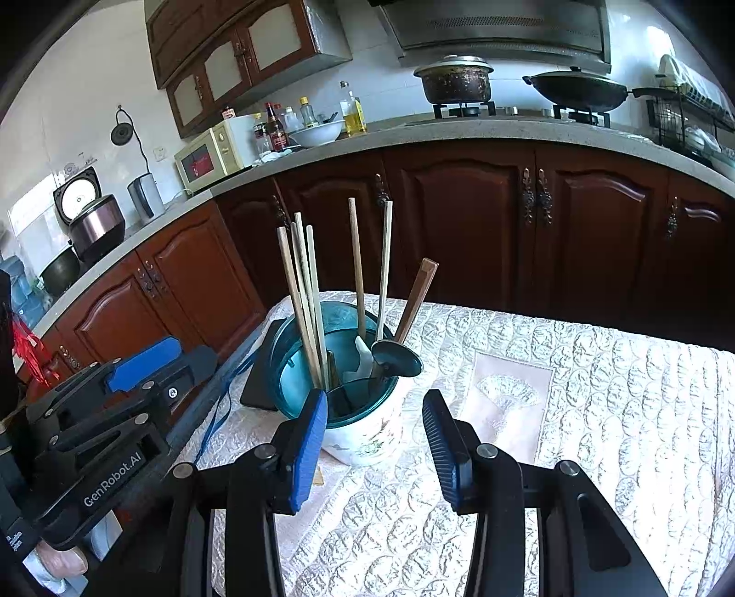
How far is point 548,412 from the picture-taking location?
0.864 ft

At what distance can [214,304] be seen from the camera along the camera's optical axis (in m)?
1.13

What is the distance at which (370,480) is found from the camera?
269mm

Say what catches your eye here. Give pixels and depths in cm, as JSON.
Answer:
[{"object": "holder", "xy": [363, 436], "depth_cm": 22.7}]

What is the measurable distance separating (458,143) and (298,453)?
0.72 metres

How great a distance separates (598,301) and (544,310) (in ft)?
0.62

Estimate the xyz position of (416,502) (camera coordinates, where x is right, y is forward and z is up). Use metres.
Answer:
(0.046, 0.239, -0.174)

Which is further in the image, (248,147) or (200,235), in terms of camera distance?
(248,147)

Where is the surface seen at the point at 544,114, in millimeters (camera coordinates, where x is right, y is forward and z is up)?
(480, 501, 582)

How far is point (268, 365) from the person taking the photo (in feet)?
0.82

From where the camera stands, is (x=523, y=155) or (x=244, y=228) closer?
(x=523, y=155)

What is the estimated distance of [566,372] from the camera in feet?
0.89

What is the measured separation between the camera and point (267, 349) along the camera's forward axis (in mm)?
437

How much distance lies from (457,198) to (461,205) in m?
0.02

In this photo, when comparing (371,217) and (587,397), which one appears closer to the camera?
(587,397)

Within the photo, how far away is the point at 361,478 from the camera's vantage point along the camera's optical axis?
273 millimetres

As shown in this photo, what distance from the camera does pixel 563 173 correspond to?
0.49m

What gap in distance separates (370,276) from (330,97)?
0.95 meters
